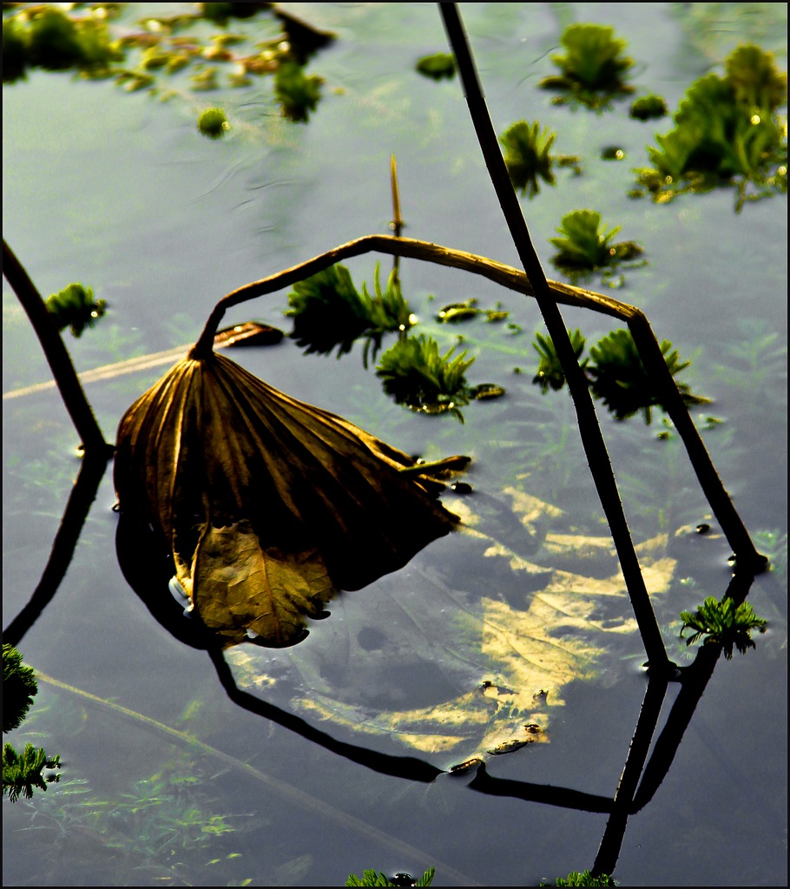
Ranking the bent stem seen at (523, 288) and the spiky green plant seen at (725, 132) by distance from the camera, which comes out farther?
spiky green plant
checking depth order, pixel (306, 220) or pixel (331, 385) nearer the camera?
pixel (331, 385)
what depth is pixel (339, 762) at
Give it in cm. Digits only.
81.2
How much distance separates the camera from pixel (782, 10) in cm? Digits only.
152.8
